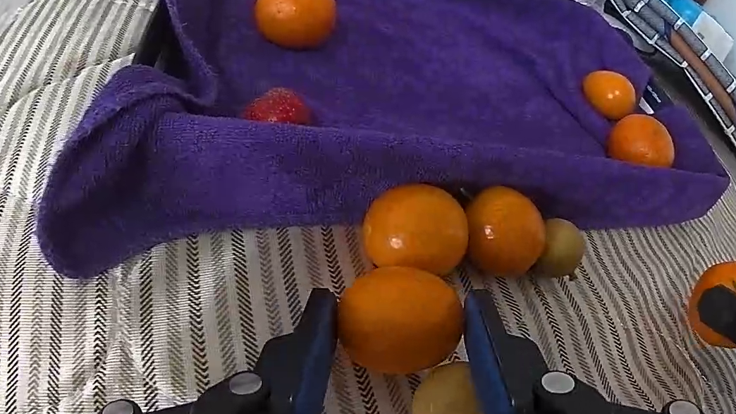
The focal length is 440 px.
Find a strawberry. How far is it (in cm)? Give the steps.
Pixel: (276, 108)
Opposite edges: (249, 103), (307, 107)
Span in the image = √((307 - 249)² + (107 - 103)²) = 58 px
Real span ≈ 2.1 cm
Depth = focal length · real span / span in the image = 440 · 2.1 / 58 = 15.9 cm
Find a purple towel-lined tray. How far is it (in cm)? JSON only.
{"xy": [407, 153], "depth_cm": 13.9}
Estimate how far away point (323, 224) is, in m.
0.15
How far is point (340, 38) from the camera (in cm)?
22.4
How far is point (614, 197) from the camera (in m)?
0.18
